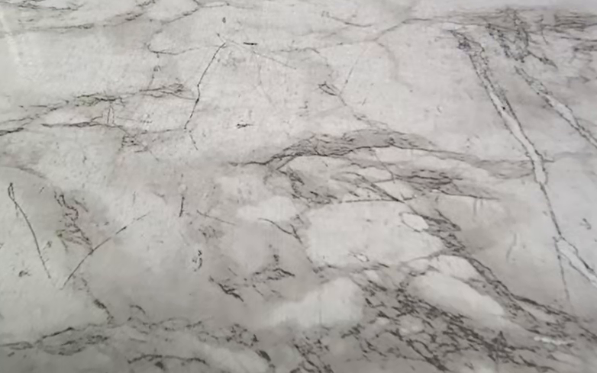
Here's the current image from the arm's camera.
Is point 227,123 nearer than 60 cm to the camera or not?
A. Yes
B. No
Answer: A
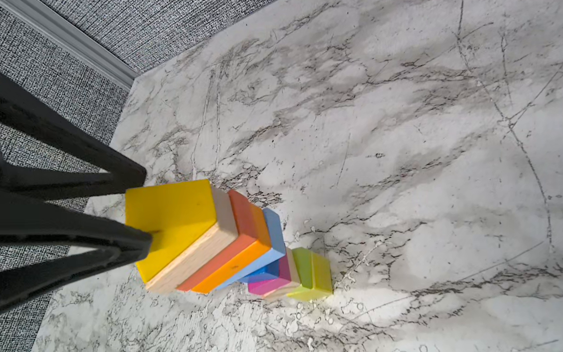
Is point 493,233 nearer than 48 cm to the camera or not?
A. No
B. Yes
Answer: B
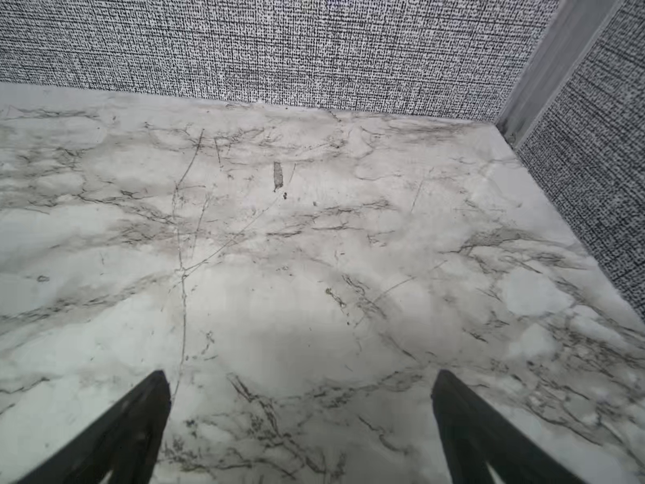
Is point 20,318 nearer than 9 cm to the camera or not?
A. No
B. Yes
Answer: A
